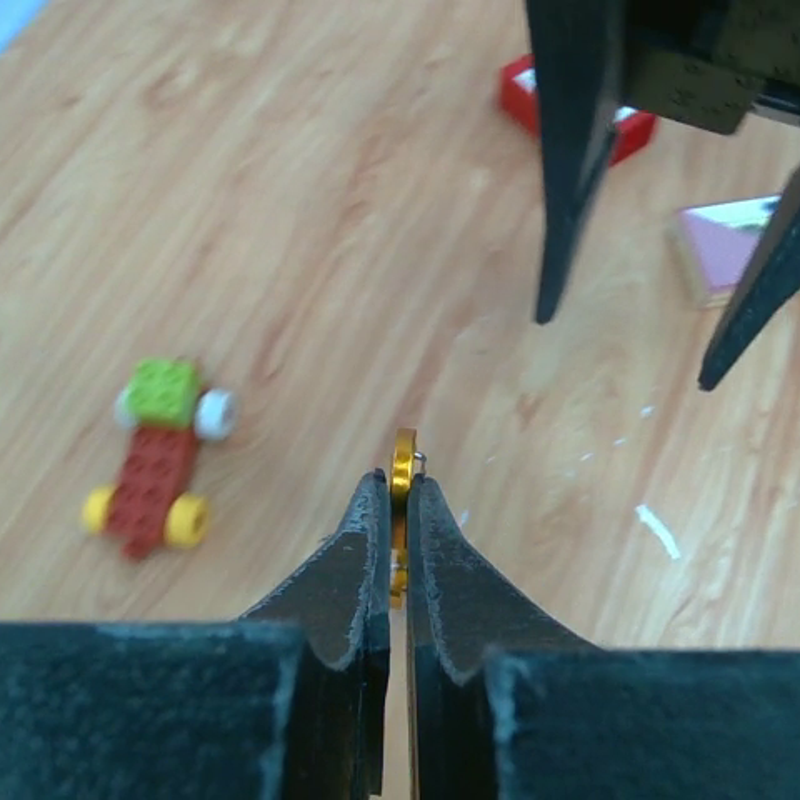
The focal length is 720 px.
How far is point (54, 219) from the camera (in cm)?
50.6
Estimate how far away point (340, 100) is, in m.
0.538
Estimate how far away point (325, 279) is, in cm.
47.3
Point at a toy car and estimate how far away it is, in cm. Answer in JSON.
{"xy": [175, 415], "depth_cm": 38.7}
